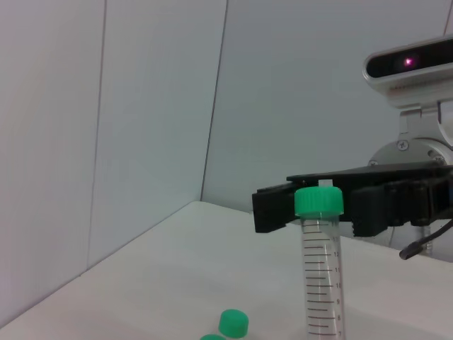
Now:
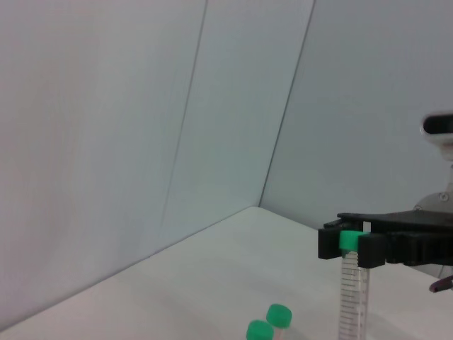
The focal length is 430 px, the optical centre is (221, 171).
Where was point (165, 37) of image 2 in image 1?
[57, 10]
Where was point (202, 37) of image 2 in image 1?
[105, 12]
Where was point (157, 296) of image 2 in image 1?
[91, 320]
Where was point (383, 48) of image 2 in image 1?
[306, 18]
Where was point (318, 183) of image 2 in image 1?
[258, 167]
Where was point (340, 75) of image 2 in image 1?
[266, 51]
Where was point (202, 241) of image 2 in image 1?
[141, 247]
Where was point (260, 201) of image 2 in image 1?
[201, 195]
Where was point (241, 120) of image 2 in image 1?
[167, 108]
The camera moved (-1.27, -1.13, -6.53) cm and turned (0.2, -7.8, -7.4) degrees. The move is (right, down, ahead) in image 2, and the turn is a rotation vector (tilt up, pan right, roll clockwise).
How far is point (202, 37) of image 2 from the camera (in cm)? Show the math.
Match in image 1: (105, 12)
Lens distortion: small
Corrected for the turn = (105, 12) rotated by (-0.2, 7.8, 7.4) degrees = (186, 8)
Shift in y = 8 - 37 = -29 px
Pixels from centre = 8 - 171 = -163 px
Depth = (focal length × move down - pixels from centre × move ahead) / shift = (430 × (-1.13) - (-163) × (-6.53)) / (-29) = (-485.9 - 1064.39) / (-29) = -1550.29 / (-29) = 53.5 cm
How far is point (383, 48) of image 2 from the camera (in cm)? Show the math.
Match in image 1: (306, 18)
Lens distortion: small
Corrected for the turn = (306, 18) rotated by (-0.2, 7.8, 7.4) degrees = (389, 30)
Shift in y = 30 - 48 = -18 px
Pixels from centre = 30 - 171 = -141 px
Depth = (focal length × move down - pixels from centre × move ahead) / shift = (430 × (-1.13) - (-141) × (-6.53)) / (-18) = (-485.9 - 920.73) / (-18) = -1406.63 / (-18) = 78.1 cm
